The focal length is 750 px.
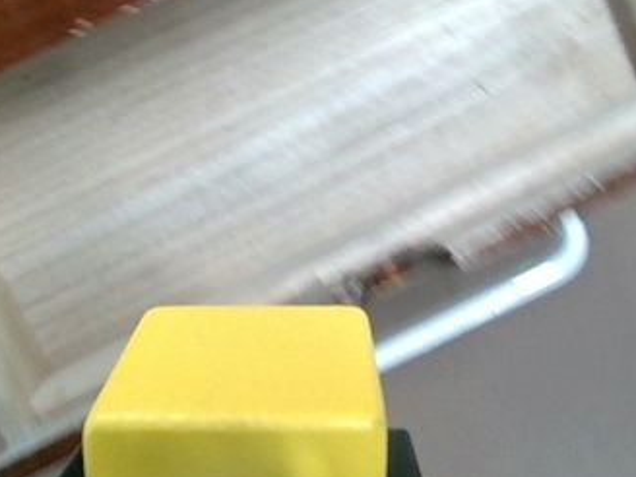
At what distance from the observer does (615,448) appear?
488 mm

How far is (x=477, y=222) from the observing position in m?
0.280

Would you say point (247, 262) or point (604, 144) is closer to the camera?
point (604, 144)

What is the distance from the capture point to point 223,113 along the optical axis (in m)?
0.322

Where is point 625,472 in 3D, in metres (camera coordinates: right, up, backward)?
(0.197, -0.149, -0.491)

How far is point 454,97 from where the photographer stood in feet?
1.080

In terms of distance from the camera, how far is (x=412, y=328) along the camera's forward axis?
31.3cm

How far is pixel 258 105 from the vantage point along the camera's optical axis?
1.058 feet

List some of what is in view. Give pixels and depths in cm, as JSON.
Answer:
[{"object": "block", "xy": [235, 466], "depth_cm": 12.6}, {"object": "open drawer", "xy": [299, 156], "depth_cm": 32.7}]

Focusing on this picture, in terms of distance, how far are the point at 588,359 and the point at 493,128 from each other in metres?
0.214

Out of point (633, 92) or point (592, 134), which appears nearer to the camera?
point (592, 134)

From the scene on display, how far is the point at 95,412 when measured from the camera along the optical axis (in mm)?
128

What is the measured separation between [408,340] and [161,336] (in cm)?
17.1

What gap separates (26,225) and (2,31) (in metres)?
0.114

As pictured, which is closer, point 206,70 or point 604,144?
point 604,144

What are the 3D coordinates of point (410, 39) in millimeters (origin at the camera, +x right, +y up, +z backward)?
(40, 87, -324)

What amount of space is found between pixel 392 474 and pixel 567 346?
370 mm

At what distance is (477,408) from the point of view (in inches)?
18.81
